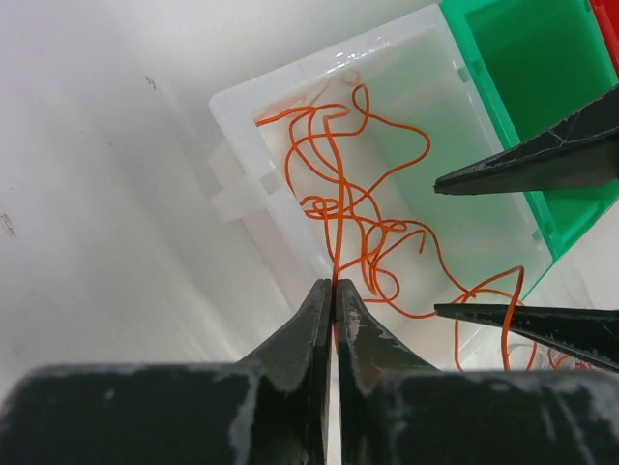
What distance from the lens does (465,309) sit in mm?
157

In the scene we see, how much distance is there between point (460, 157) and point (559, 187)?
0.052 m

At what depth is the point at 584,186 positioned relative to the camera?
0.549 ft

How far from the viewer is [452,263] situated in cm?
26.0

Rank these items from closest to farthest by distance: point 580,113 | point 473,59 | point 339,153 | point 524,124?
point 580,113
point 473,59
point 339,153
point 524,124

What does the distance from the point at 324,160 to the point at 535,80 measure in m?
0.170

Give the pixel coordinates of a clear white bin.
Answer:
(243,185)

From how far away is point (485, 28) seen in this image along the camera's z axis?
0.255 meters

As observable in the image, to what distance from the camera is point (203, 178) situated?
21.4cm

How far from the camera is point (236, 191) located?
220mm

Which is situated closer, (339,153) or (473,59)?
(473,59)

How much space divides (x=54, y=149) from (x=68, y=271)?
5.4cm

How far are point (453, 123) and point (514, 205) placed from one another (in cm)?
5.5

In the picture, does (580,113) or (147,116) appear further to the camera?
(147,116)

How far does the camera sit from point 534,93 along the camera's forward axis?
285 mm

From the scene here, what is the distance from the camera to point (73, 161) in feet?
0.631

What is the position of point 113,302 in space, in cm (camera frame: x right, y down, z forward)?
(-8.8, 3.2, 19.5)

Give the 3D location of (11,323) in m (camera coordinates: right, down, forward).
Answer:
(-0.122, 0.037, 0.179)
